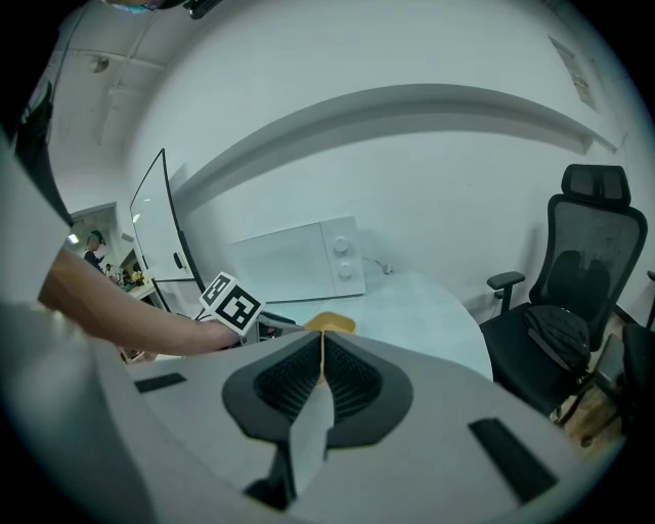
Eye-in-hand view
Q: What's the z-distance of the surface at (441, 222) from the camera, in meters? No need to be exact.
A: 0.63 m
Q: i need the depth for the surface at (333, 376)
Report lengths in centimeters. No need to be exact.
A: 8 cm
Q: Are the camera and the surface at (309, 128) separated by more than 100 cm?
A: no
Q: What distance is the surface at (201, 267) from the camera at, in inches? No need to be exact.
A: 47 in
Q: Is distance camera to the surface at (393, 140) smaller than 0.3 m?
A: no
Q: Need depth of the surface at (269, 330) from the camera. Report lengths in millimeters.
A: 257 mm
